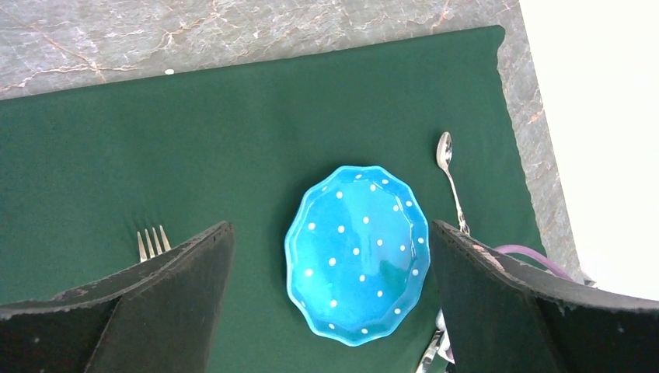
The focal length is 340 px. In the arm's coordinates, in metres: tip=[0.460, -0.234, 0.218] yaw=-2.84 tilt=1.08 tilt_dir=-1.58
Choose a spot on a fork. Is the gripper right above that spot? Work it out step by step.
Fork: at (163, 236)
Where the gripper would land: (229, 229)
Error right in the image ≈ -0.057 m
Error up in the image ≈ -0.005 m
Image right, in the arm's axes = (cos(yaw), sin(yaw)) = (cos(-2.84), sin(-2.84)) = (-0.955, -0.297)
Image up, in the arm's axes = (-sin(yaw), cos(yaw)) = (0.297, -0.955)
Move = error right * image right + error up * image up = -0.057 * (-0.955, -0.297) + (-0.005) * (0.297, -0.955) = (0.053, 0.022) m
New position = tip + move = (0.460, -0.234) + (0.053, 0.022) = (0.513, -0.212) m
Distance to move = sqrt(0.053^2 + 0.022^2) = 0.057 m
Lined up (within 0.02 m)? 0.057 >= 0.02, so no
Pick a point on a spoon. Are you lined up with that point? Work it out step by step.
Spoon: at (444, 147)
Where the gripper would land: (229, 229)
Error right in the image ≈ 0.290 m
Error up in the image ≈ 0.112 m
Image right, in the arm's axes = (cos(yaw), sin(yaw)) = (cos(-2.84), sin(-2.84)) = (-0.955, -0.297)
Image up, in the arm's axes = (-sin(yaw), cos(yaw)) = (0.297, -0.955)
Move = error right * image right + error up * image up = 0.290 * (-0.955, -0.297) + 0.112 * (0.297, -0.955) = (-0.244, -0.193) m
New position = tip + move = (0.460, -0.234) + (-0.244, -0.193) = (0.216, -0.427) m
Distance to move = sqrt((-0.244)^2 + (-0.193)^2) = 0.311 m
Lined up (within 0.02 m)? 0.311 >= 0.02, so no
